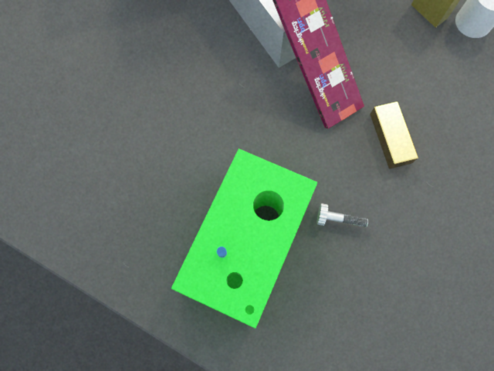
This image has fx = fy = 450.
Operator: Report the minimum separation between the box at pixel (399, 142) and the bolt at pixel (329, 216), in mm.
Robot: 56 millimeters.
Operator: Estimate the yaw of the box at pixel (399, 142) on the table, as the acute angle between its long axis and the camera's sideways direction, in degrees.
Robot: 76 degrees.
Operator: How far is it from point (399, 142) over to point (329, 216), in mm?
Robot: 94 millimeters.
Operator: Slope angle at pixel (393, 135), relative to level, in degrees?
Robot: 0 degrees.
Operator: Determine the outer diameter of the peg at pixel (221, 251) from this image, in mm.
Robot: 7 millimeters.
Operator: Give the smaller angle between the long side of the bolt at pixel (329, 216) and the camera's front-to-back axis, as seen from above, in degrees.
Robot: 79 degrees.
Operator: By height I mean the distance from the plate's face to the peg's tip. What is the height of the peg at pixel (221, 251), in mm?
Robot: 10 millimeters.
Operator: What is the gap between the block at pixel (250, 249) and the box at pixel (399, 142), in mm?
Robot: 81 millimeters.
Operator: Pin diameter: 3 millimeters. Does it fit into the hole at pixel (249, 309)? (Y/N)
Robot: Y.
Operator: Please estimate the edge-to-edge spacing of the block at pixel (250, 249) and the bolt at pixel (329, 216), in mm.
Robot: 12 millimeters.
